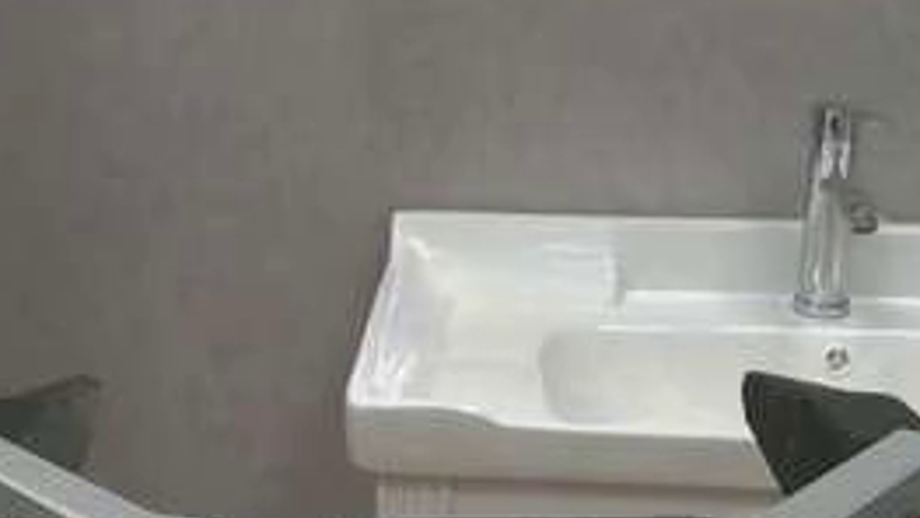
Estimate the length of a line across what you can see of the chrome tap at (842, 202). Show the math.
Real size ≈ 18.9 cm
Endpoints: (832, 315), (851, 110)
Size in the image = sqrt((851 - 832)^2 + (315 - 110)^2) = 206 px
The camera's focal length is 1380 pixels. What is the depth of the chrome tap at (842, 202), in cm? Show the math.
Distance = focal length * real size / size in the image = 1380 * 18.9 / 206 = 126.6 cm
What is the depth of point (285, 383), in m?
1.40
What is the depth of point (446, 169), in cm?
134.6
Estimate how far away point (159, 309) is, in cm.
140.1
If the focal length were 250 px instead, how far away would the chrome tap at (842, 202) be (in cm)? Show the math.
Distance = focal length * real size / size in the image = 250 * 18.9 / 206 = 22.9 cm
